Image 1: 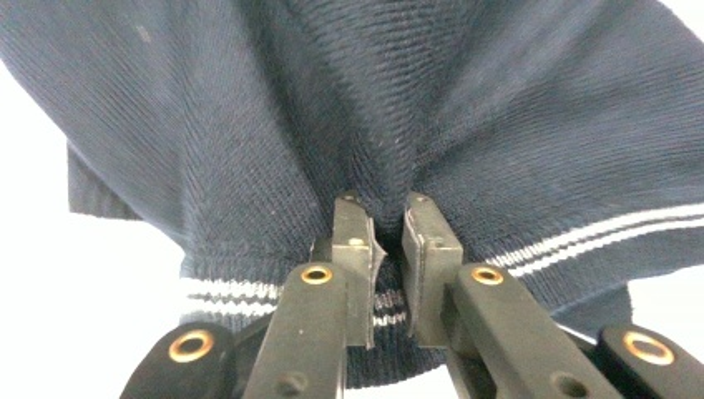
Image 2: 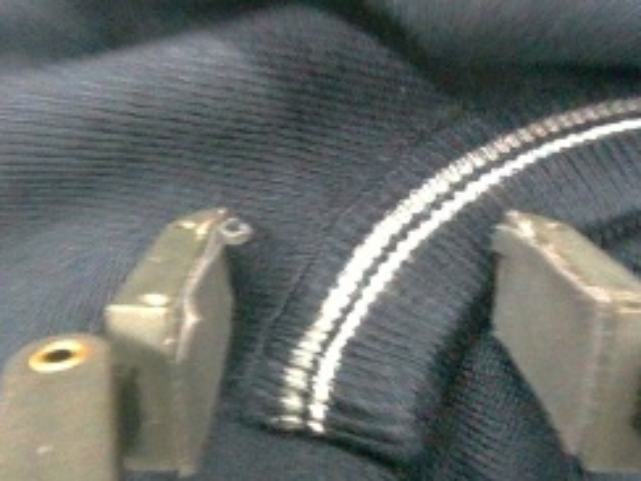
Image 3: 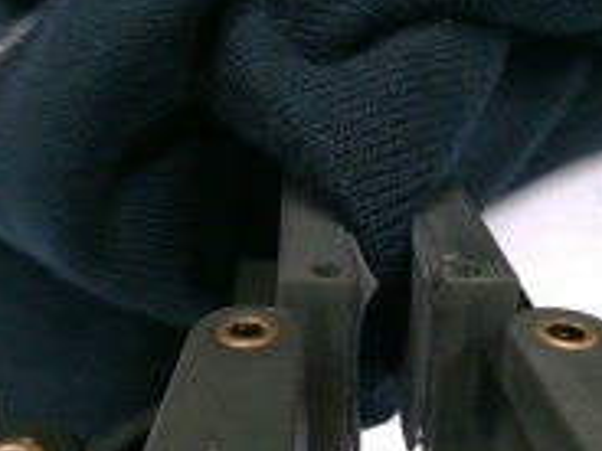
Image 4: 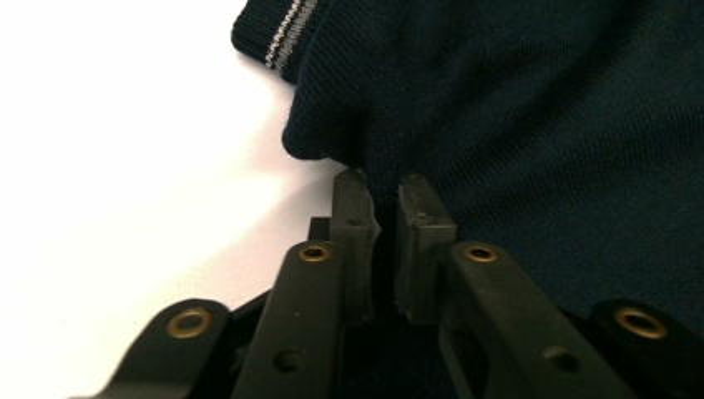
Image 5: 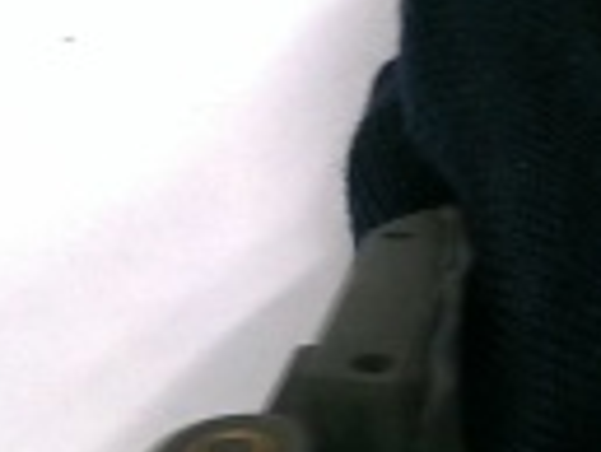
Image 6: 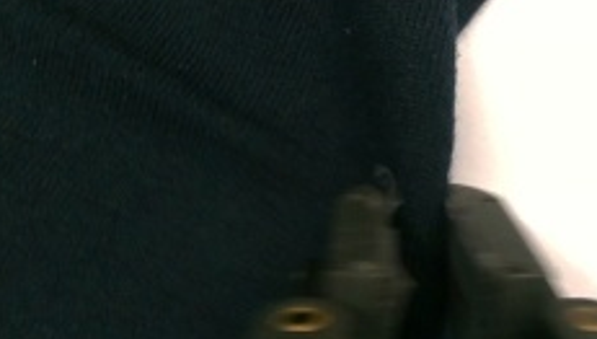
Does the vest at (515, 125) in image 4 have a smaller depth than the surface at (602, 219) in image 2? no
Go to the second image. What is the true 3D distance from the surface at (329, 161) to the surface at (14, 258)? 3.0 inches
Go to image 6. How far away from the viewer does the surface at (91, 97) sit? 5.4 inches
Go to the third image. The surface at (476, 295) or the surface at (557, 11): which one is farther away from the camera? the surface at (557, 11)
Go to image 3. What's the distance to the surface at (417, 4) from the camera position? 3.8 inches
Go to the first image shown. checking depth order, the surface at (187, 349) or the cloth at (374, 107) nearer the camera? the surface at (187, 349)
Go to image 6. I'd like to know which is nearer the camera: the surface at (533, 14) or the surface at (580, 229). the surface at (580, 229)
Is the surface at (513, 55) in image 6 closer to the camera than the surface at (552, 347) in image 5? no
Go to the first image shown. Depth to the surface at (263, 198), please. 3.9 inches
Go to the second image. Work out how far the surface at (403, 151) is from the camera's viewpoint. 4.6 inches
